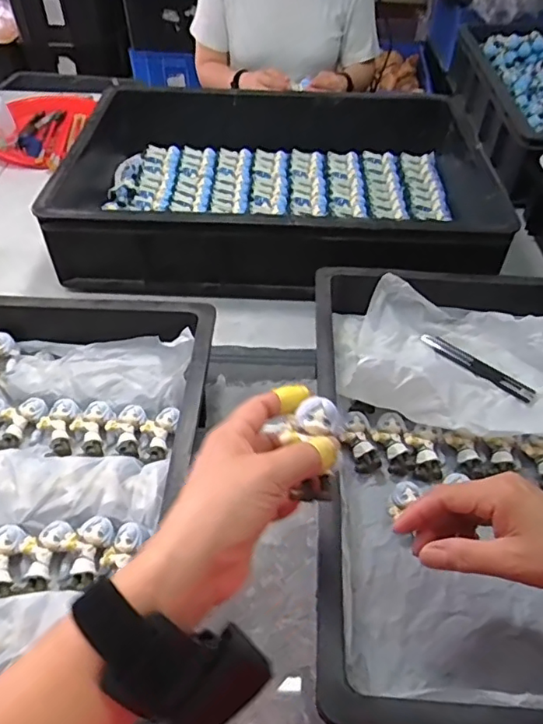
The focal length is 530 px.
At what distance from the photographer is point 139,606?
0.228 m

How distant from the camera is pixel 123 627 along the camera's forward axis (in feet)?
0.738

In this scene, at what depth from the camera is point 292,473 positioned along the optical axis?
0.904ft

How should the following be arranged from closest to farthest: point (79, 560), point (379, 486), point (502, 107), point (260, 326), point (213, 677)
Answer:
point (213, 677)
point (79, 560)
point (379, 486)
point (260, 326)
point (502, 107)

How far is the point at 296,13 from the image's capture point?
3.567 feet

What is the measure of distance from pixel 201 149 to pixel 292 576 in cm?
72.6

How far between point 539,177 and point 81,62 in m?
2.048

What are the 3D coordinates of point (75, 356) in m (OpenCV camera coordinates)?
(-0.212, -0.005, 0.579)

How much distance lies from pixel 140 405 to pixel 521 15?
4.543 ft

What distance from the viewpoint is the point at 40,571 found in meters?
0.431

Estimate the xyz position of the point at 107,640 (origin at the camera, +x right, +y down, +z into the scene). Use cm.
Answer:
(-6.8, 11.6, 22.2)

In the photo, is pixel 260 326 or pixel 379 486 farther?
pixel 260 326

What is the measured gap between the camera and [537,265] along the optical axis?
0.690m

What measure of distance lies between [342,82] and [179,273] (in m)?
0.582

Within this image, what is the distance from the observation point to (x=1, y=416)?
21.20 inches

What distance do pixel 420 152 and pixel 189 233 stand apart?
419mm

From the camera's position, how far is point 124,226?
0.653 metres

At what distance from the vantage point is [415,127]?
0.823 metres

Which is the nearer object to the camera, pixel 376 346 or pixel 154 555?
pixel 154 555

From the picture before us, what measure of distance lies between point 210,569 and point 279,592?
9.00 inches

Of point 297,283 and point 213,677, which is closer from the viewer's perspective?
point 213,677

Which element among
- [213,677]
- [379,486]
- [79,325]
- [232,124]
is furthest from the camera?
[232,124]

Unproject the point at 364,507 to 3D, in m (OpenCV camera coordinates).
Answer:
(0.085, 0.133, 0.489)
